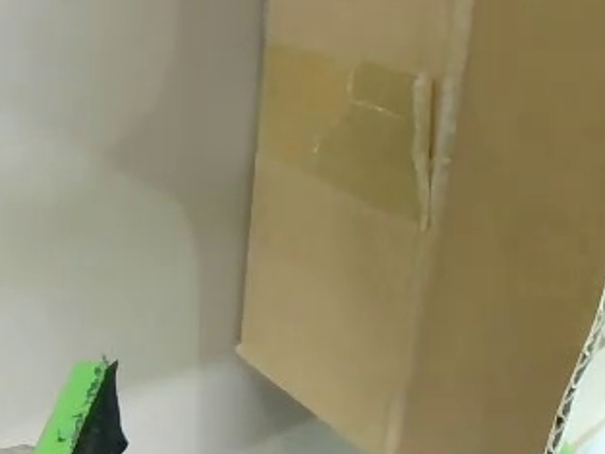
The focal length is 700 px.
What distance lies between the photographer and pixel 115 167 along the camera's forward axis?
10.26 inches

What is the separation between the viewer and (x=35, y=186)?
0.792 ft

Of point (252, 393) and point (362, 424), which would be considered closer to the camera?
point (362, 424)

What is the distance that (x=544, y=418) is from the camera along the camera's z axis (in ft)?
0.486

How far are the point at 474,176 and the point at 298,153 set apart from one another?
96 millimetres

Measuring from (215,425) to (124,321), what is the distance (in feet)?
0.295

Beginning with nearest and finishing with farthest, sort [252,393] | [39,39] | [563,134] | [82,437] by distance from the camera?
1. [82,437]
2. [563,134]
3. [39,39]
4. [252,393]

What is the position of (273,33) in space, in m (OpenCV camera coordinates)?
(-0.011, -0.078, 0.278)

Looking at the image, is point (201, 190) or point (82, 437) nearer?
point (82, 437)

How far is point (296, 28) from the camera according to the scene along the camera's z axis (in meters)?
0.265

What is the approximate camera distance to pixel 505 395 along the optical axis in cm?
16.6

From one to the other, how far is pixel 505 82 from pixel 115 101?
0.144 meters

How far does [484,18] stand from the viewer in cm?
18.7

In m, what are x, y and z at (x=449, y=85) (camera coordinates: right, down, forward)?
(0.045, -0.043, 0.208)

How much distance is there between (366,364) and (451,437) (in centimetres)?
6.1

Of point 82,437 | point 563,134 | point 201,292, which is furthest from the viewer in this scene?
point 201,292

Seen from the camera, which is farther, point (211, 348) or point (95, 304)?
point (211, 348)

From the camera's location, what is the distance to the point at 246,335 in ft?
1.083

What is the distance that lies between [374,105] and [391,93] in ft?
0.033

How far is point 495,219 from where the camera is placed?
18.4 centimetres

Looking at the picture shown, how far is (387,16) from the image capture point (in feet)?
0.736

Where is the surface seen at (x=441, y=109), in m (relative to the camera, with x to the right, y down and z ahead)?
(0.043, -0.036, 0.212)

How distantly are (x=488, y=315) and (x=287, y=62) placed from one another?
5.34 inches
